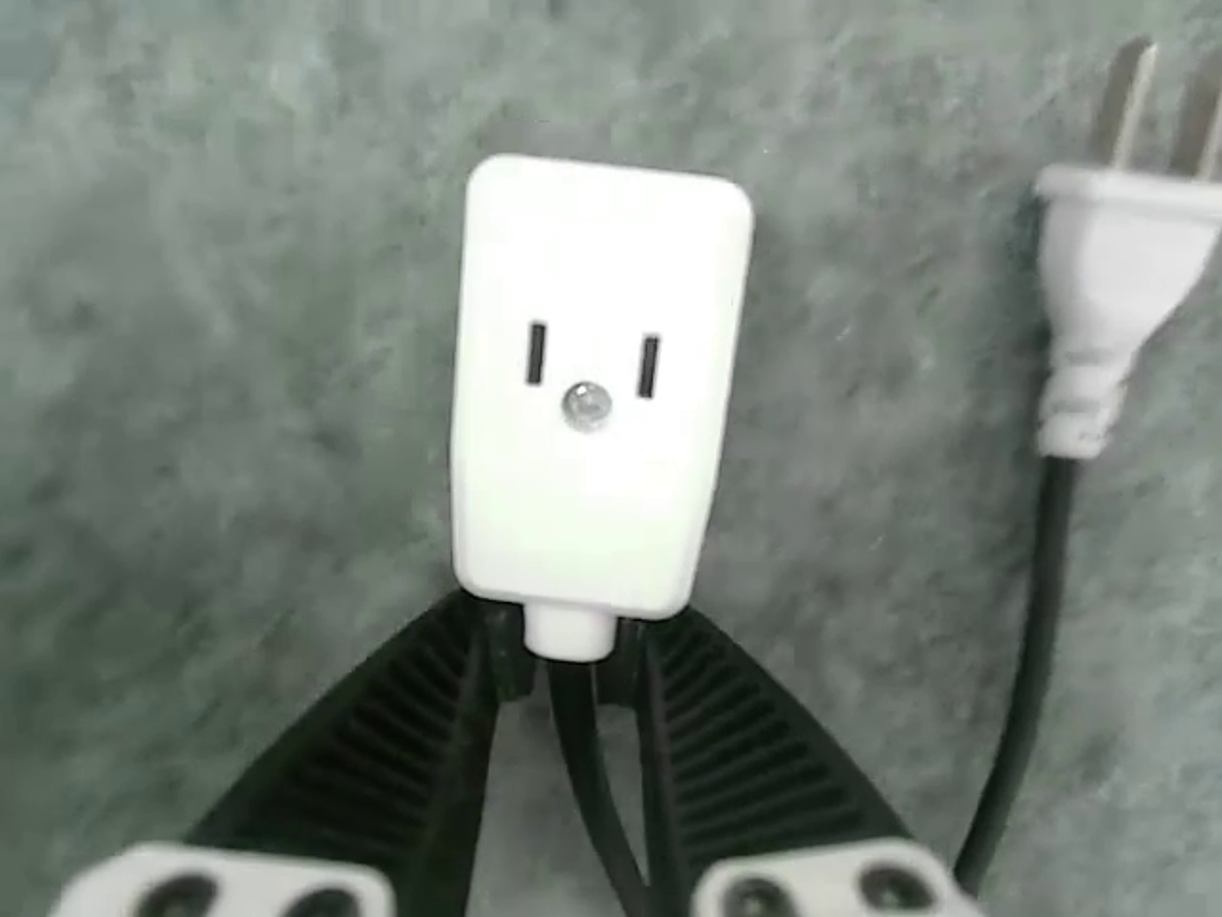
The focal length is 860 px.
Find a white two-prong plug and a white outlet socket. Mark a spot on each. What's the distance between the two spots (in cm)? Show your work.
White two-prong plug: pixel (1112, 239), depth ~ 11.0 cm
White outlet socket: pixel (594, 394), depth ~ 9.6 cm
Offset across the image ~ 6.9 cm
Depth offset = 11.0 - 9.6 = 1.4 cm
Distance = sqrt(offset across the image**2 + depth offset**2) = sqrt(6.9**2 + 1.4**2) = 7.0 cm
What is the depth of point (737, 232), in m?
0.093
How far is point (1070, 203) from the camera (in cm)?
11.1
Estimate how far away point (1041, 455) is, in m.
0.124
